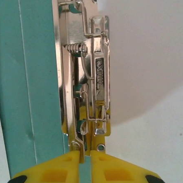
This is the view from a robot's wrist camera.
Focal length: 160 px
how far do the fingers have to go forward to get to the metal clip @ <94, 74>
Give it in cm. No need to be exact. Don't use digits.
two centimetres
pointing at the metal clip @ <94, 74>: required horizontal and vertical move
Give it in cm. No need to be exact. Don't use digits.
right zero centimetres; up four centimetres
